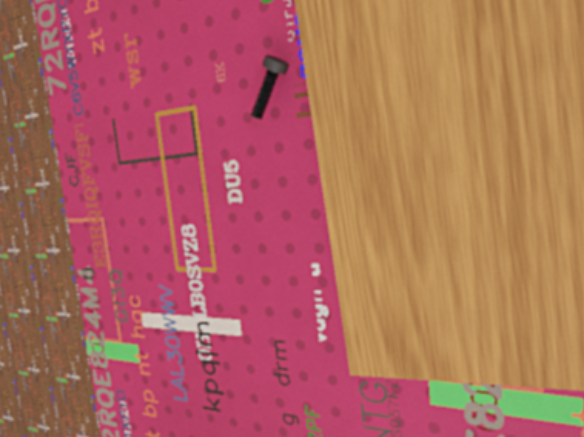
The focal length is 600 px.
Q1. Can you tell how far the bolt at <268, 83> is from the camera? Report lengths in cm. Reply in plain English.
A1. Around 26.2 centimeters.

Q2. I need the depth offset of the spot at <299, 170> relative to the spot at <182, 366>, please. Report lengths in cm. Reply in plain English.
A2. Approximately -5.7 centimeters.

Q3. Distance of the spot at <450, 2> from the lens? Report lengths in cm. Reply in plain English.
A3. The camera is 22.4 centimeters from the spot at <450, 2>.

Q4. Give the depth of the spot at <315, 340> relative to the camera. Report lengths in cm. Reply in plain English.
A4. Looks like 27.9 centimeters.

